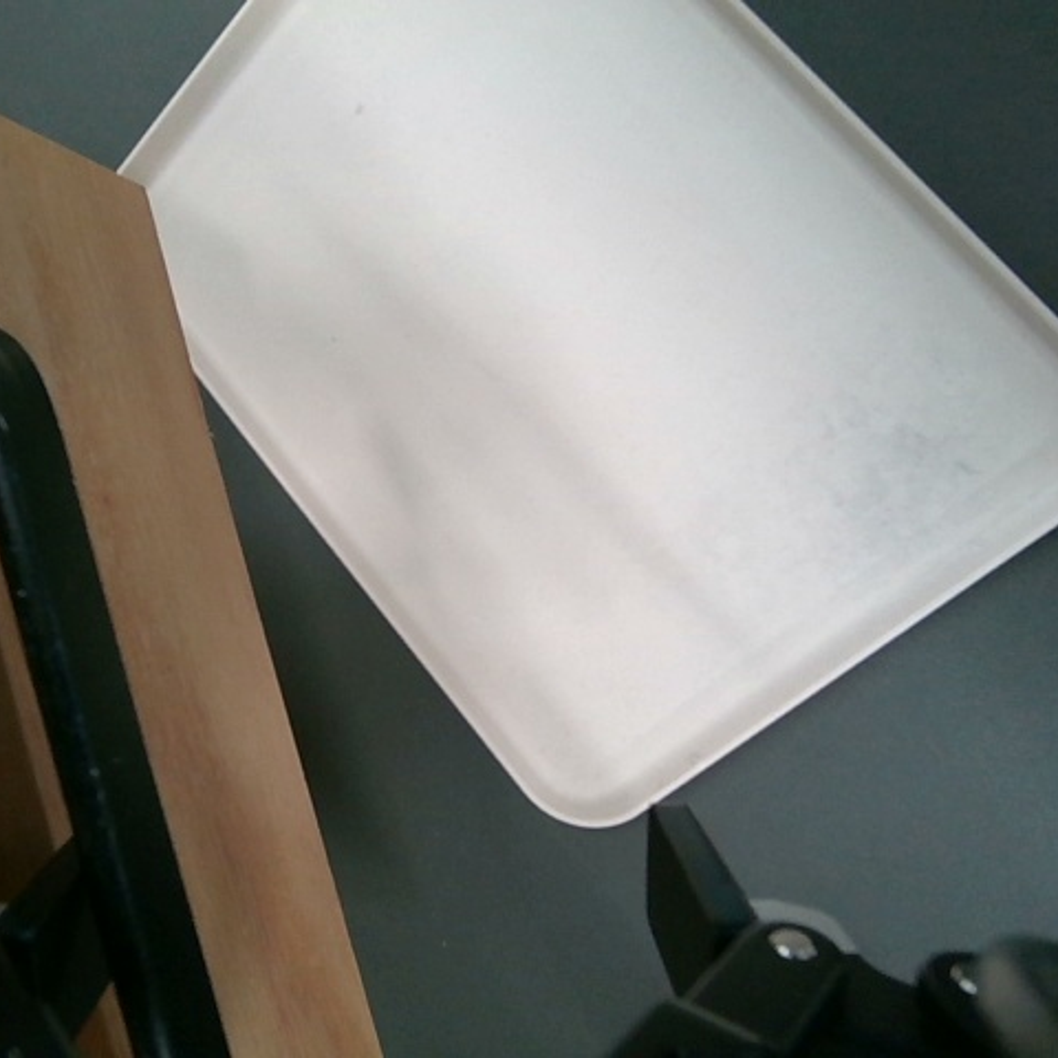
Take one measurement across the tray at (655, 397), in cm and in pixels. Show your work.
Actual size ≈ 27.1 cm
Opposite edges: (317, 528), (848, 111)
Size in the image = √((848 − 317)² + (528 − 111)²) = 675 px
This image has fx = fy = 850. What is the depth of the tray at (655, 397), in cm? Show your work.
Distance = focal length × actual size / size in the image = 850 × 27.1 / 675 = 34.1 cm
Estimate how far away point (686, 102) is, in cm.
32.7
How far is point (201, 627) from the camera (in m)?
0.204
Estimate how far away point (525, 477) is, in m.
0.363
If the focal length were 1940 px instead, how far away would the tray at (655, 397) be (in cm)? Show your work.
Distance = focal length × actual size / size in the image = 1940 × 27.1 / 675 = 77.9 cm
